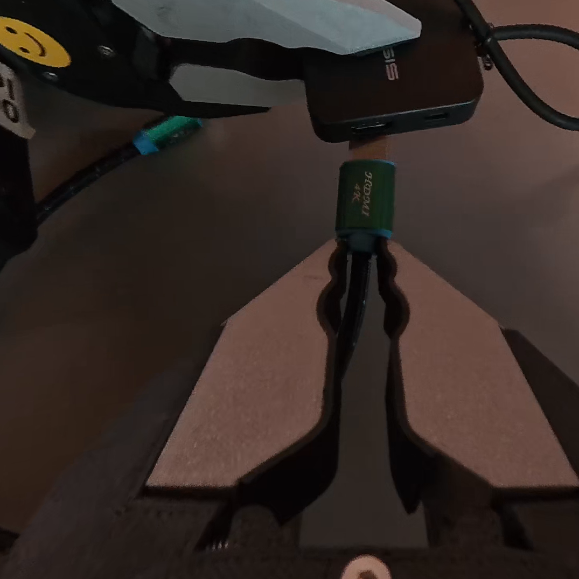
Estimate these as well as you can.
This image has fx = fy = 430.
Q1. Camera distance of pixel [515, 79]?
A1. About 0.143m from the camera.

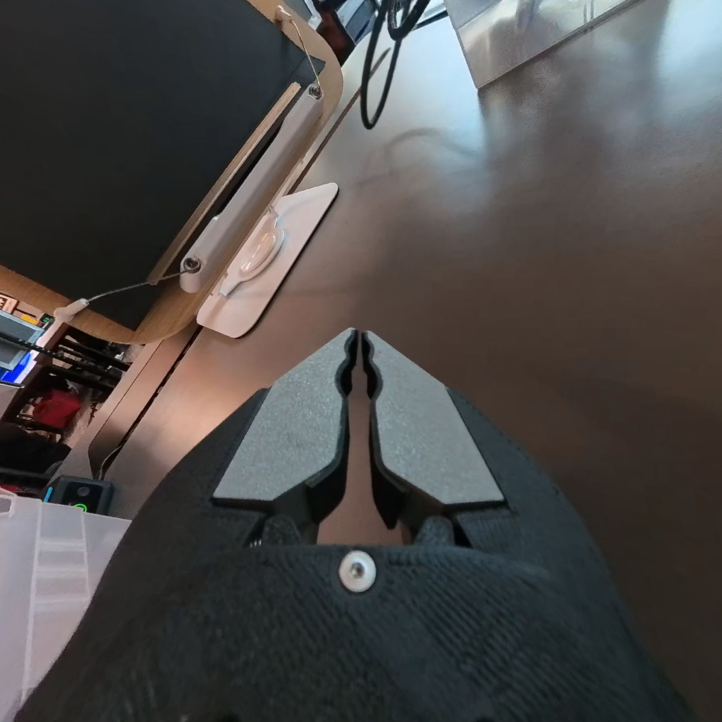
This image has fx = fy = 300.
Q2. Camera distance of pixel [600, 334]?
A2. About 0.137m from the camera.

